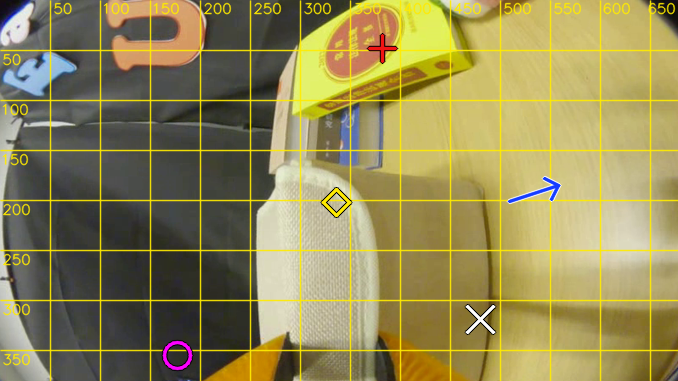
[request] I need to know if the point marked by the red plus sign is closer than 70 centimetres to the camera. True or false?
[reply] true
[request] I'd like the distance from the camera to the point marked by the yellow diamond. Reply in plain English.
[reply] I'd estimate 13.0 centimetres.
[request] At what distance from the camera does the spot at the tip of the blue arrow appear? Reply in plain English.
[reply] Looks like 15.3 centimetres.
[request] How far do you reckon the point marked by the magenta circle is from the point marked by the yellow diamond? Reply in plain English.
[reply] It's about 121.5 centimetres.
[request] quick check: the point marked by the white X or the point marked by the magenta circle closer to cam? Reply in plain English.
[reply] the point marked by the white X
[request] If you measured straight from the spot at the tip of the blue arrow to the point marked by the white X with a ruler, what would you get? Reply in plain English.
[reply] 13.6 centimetres or so.
